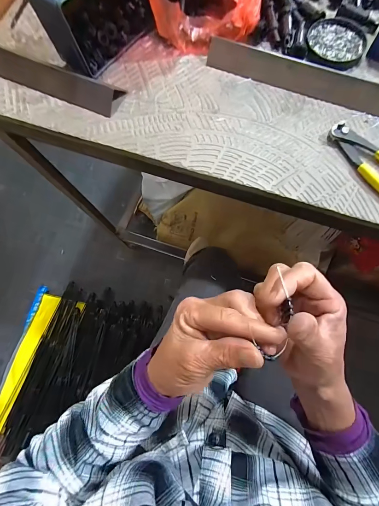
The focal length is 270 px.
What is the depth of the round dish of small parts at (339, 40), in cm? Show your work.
Opposite edges: (305, 43), (366, 43)
True size: about 9.1 cm
Apparent size = 366 - 305 = 61 px
Depth = focal length * true size / apparent size = 270 * 9.1 / 61 = 40.3 cm
